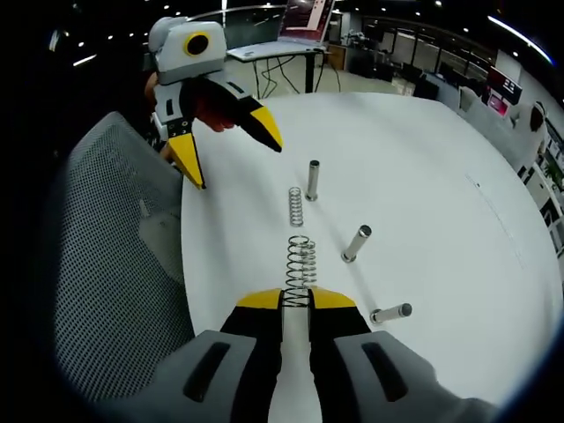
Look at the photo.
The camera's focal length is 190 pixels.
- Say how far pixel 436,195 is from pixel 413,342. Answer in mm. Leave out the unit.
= 246
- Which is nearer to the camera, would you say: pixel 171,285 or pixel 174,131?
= pixel 174,131
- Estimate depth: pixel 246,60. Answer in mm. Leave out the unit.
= 371
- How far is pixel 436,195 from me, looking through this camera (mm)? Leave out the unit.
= 255
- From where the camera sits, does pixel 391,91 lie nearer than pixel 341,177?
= no
